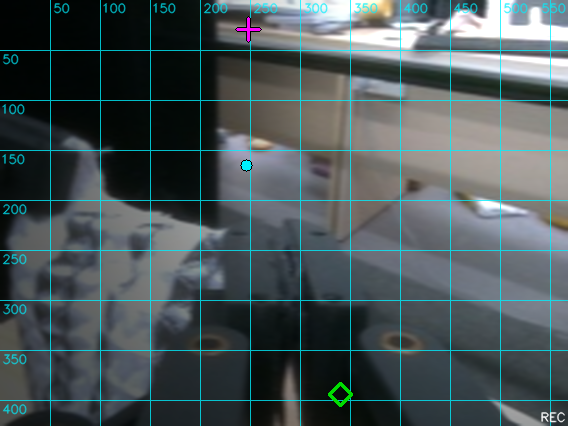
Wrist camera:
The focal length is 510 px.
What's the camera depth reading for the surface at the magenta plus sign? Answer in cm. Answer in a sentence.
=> The image puts the surface at the magenta plus sign at a depth of 168.2cm.
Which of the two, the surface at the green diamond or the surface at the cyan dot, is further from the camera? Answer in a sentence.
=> Of the two, the surface at the green diamond and the surface at the cyan dot, the farther is the surface at the cyan dot.
